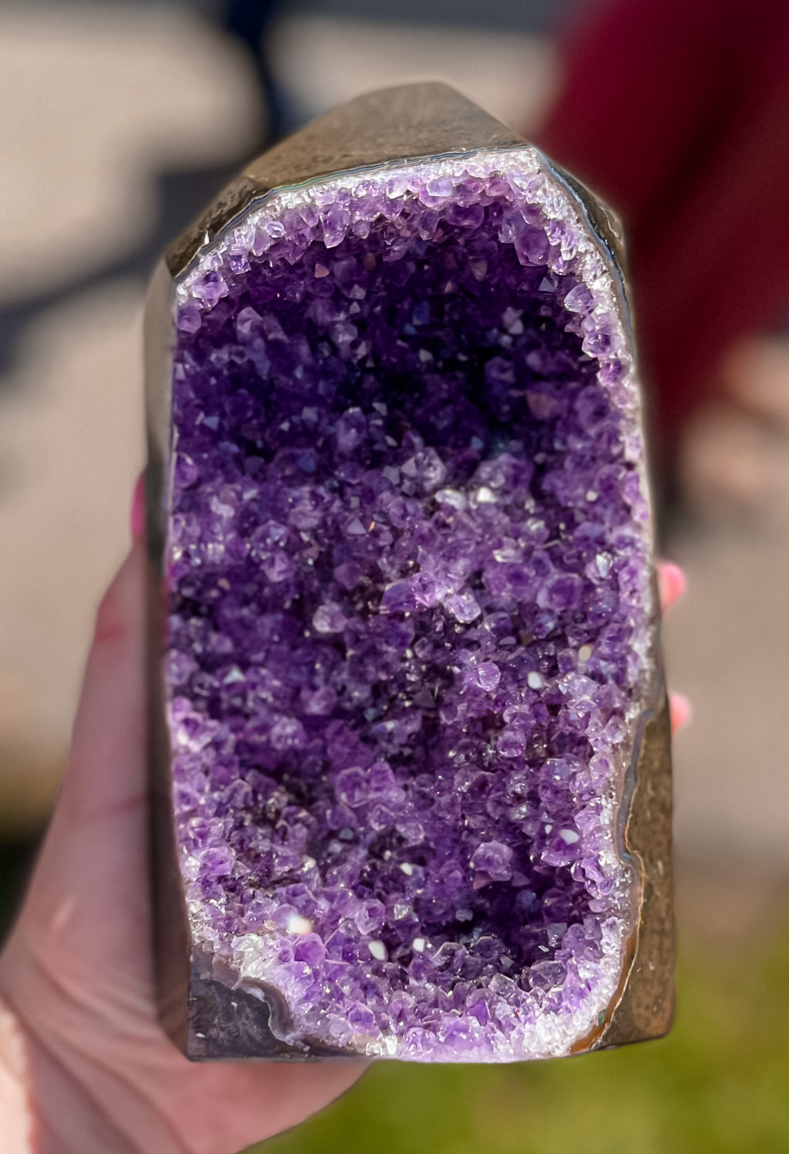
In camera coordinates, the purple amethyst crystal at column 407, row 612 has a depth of 23.6 centimeters.
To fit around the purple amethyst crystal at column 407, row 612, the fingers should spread 8.1 centimeters.
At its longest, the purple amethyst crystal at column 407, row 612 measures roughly 15.0 centimeters.
